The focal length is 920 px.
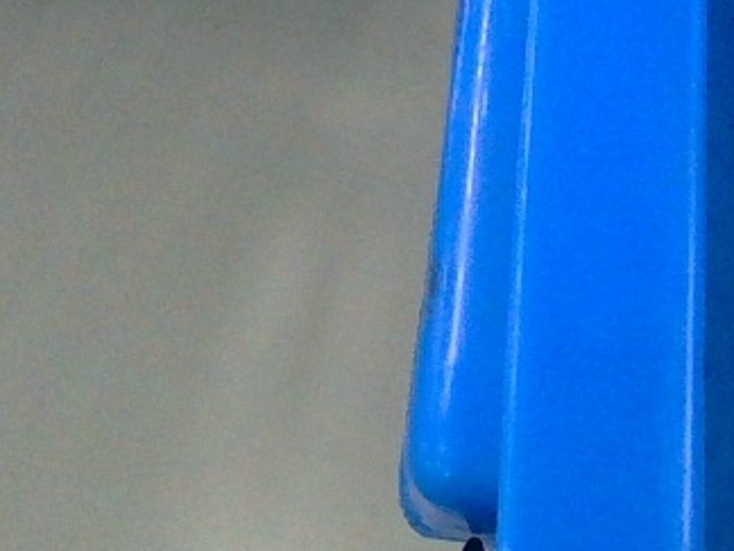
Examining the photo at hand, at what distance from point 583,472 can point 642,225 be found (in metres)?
0.02

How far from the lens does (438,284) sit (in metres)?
0.08

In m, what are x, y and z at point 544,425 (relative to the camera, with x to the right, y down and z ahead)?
(0.013, 0.011, 0.065)

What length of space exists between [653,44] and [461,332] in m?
0.03

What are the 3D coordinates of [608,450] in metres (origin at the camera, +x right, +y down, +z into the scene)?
(0.017, 0.012, 0.063)

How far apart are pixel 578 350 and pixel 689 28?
0.03 m

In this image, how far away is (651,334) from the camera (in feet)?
0.21

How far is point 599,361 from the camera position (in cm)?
6.5

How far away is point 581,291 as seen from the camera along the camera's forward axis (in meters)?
0.07

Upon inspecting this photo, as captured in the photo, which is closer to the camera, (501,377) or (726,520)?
(501,377)

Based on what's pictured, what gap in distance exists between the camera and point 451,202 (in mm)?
78

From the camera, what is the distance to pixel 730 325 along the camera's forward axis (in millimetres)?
225

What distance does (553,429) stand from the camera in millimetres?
64

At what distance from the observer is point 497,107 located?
0.251ft
